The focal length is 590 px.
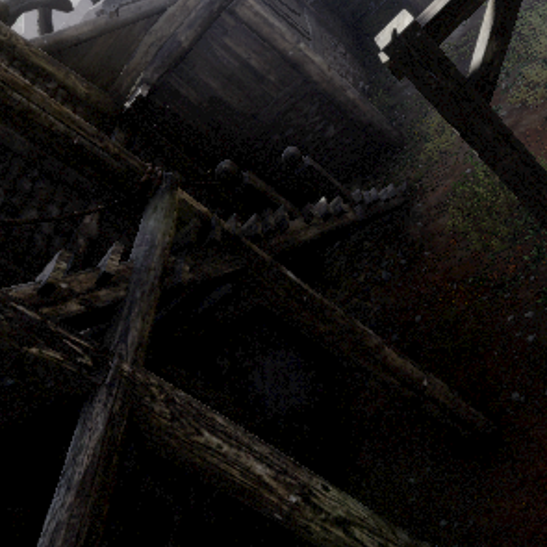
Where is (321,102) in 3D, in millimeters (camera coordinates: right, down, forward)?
(989, -3677, 13107)

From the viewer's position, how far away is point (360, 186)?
13377 millimetres

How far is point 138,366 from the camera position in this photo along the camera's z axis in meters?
3.71

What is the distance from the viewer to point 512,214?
385 inches

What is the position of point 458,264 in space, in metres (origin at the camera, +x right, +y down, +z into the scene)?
(2.94, -0.13, 9.92)

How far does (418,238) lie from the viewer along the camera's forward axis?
1078 cm

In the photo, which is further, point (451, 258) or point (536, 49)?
point (536, 49)

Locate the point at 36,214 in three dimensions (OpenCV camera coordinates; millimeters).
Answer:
(-3024, -747, 7286)

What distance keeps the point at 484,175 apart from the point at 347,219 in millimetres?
2908

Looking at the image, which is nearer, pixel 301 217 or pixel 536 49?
pixel 301 217

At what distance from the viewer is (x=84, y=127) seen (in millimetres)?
5012

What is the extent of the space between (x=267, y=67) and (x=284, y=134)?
1501 mm

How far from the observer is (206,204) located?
10.8 m

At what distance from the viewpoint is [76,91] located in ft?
31.7

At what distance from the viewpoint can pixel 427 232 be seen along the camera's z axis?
1096 cm

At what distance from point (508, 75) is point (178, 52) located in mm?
6620

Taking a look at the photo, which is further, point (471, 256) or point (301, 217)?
point (471, 256)

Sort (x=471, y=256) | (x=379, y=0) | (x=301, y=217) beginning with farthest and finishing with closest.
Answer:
1. (x=379, y=0)
2. (x=471, y=256)
3. (x=301, y=217)

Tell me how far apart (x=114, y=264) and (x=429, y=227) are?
26.3 ft

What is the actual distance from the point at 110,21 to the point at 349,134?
5.65 m

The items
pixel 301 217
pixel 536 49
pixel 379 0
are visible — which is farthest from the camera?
pixel 379 0

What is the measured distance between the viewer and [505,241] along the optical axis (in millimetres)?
9548

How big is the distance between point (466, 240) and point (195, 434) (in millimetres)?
7582
